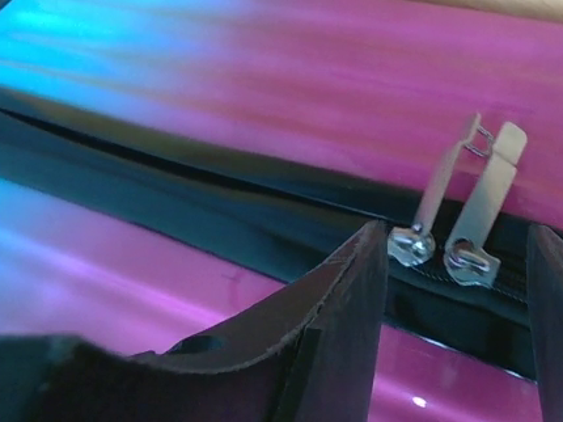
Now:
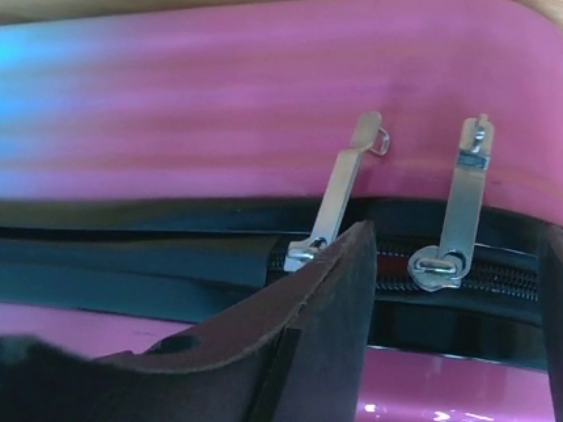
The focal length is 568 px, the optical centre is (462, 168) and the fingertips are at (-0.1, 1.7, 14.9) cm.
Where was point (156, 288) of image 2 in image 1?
[253, 238]
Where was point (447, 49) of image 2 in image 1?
out of view
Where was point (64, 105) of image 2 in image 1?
[195, 50]
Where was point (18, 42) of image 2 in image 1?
out of view
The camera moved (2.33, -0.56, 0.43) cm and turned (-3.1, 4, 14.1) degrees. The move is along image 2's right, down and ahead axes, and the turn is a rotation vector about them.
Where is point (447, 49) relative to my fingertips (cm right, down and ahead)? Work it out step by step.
Match in image 1: out of view, so can't triangulate
Depth by eye: about 20.0 cm
Right of the camera = (x - centre x) * depth / focal length = (447 - 462) * 20.0 / 568 = -0.5 cm
Down from the camera = (y - centre y) * depth / focal length = (49 - 168) * 20.0 / 568 = -4.2 cm
From the fingertips = (right, down, depth) - fingertips = (-0.5, -4.2, 20.0) - (-0.1, 1.7, 14.9) = (-0.4, -5.9, 5.1) cm
Between the fingers? no
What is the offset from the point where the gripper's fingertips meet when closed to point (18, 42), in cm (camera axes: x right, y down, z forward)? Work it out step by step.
Match in image 1: out of view, so can't triangulate
Depth by eye: about 25.1 cm
Right of the camera: about -19.9 cm
Down from the camera: about -5.6 cm
From the fingertips = (right, down, depth) - fingertips = (-19.9, -5.6, 25.1) - (-0.1, 1.7, 14.9) = (-19.8, -7.3, 10.2) cm
Between the fingers? no
